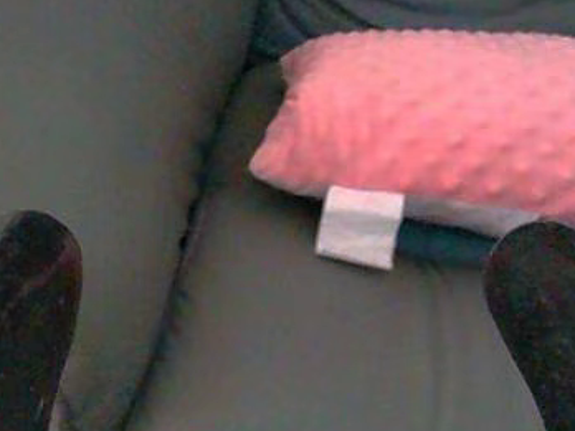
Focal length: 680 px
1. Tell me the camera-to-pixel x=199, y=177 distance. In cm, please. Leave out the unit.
43.9
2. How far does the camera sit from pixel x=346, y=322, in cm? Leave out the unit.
36.1
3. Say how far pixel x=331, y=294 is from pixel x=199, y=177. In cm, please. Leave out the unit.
12.5
